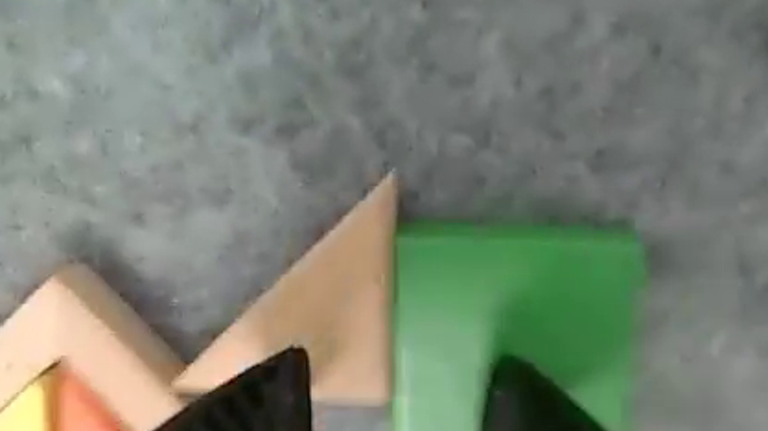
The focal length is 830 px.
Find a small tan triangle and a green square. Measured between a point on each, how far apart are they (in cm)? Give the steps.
Small tan triangle: pixel (328, 308), depth ≈ 12.8 cm
Green square: pixel (546, 295), depth ≈ 12.1 cm
Offset in the image plane ≈ 3.2 cm
Depth offset = 12.8 - 12.1 = 0.7 cm
Straight-line distance = √(offset in the image plane² + depth offset²) = √(3.2² + 0.7²) = 3.3 cm
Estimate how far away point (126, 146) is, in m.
0.12
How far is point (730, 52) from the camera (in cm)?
11.1
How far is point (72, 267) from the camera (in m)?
0.13
